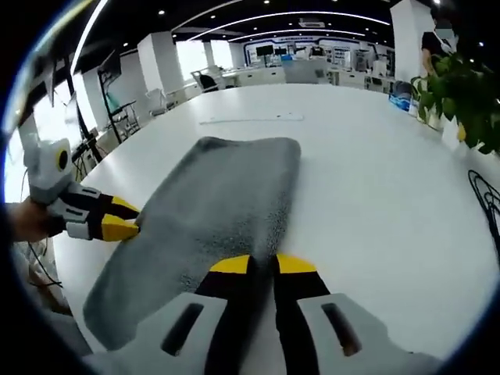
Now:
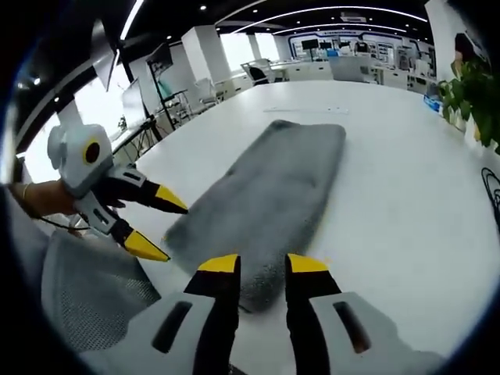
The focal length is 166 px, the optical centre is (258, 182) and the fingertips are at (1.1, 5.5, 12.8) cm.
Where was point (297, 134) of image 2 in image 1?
[231, 154]
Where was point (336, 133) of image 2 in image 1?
[285, 151]
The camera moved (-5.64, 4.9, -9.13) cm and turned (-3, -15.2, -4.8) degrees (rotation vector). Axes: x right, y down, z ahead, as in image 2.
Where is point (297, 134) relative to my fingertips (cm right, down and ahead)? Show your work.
Match in image 1: (231, 154)
Lens distortion: too large to triangulate
Depth ≈ 33.0 cm
Right of the camera ≈ 8.1 cm
Down from the camera ≈ -10.0 cm
Offset = (right, down, depth) − fingertips = (8.1, -10.0, 33.0) − (1.1, 5.5, 12.8) = (7.0, -15.5, 20.2) cm
Between the fingers? no
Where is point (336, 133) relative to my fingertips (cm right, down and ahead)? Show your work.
Match in image 1: (285, 151)
Lens distortion: too large to triangulate
Depth ≈ 28.7 cm
Right of the camera ≈ 15.1 cm
Down from the camera ≈ -9.4 cm
Offset = (right, down, depth) − fingertips = (15.1, -9.4, 28.7) − (1.1, 5.5, 12.8) = (14.0, -14.9, 15.9) cm
Between the fingers? no
